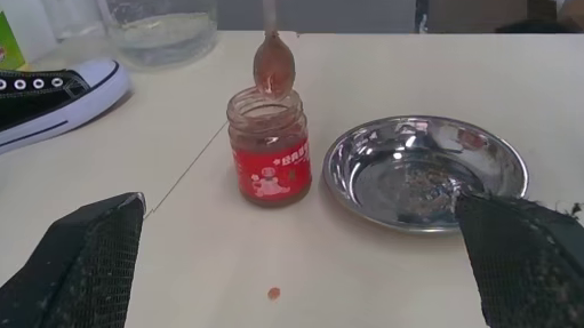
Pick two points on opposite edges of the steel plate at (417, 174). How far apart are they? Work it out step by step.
Physical span ≈ 14.1 cm
Edge pixels: (322, 174), (528, 174)
Span in pixels = 528 - 322 = 206 px
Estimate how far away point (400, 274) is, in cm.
28.2
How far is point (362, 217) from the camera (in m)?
0.30
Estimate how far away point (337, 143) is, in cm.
36.6
